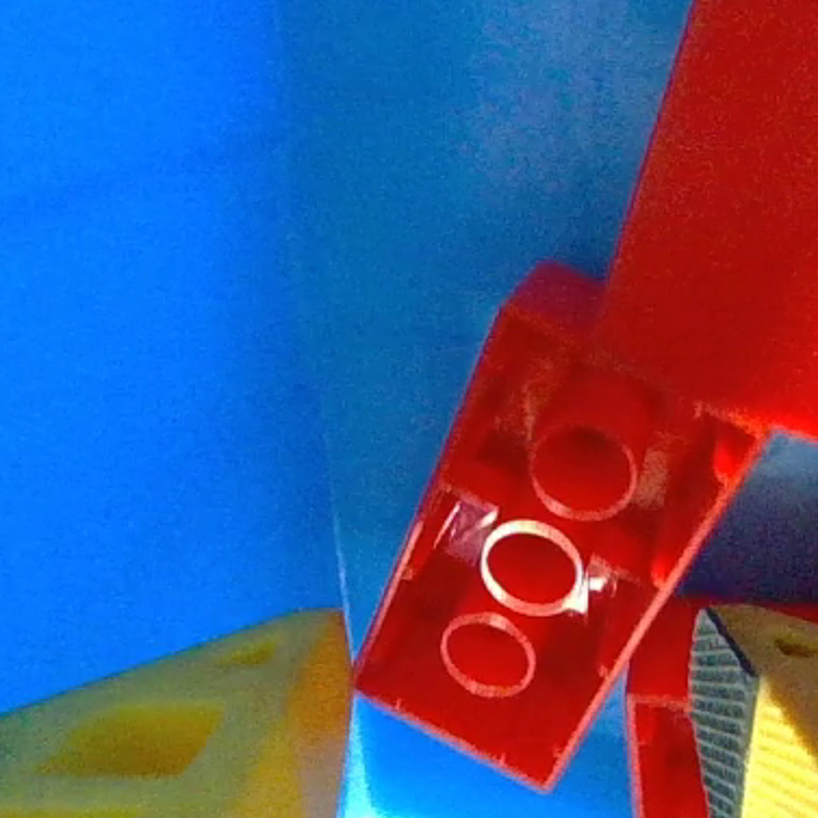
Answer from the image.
What's the distance from my viewpoint to the upside-down red brick @ [552, 558]? In inches, please. Number only. 4.2
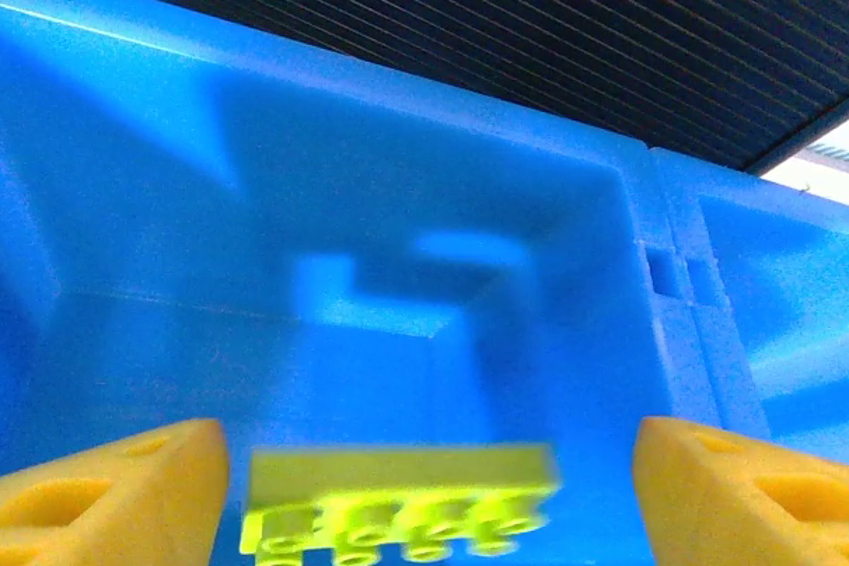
What's the distance from my viewpoint to the blurred lime brick @ [405, 493]? In inches, please. Number only. 3.6
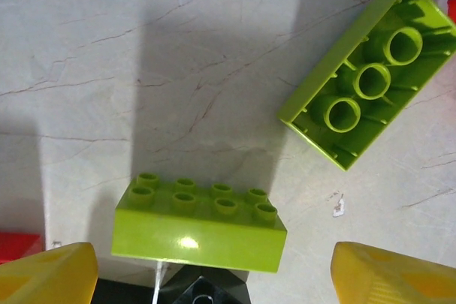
What's the distance from my viewpoint to the upturned lime brick @ [369, 79]? In inches, please. Number only. 4.4
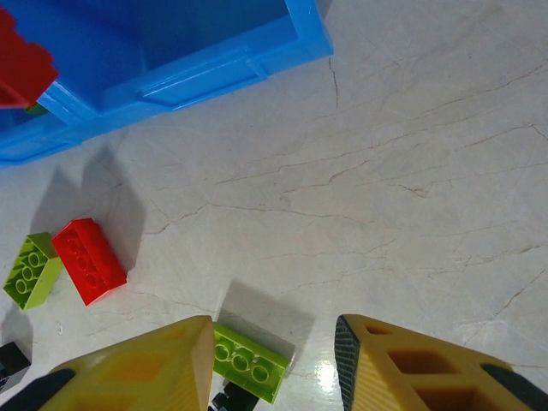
What's the distance from my viewpoint to the lime-green brick @ [249, 362]? In inches, please. Number only. 9.4
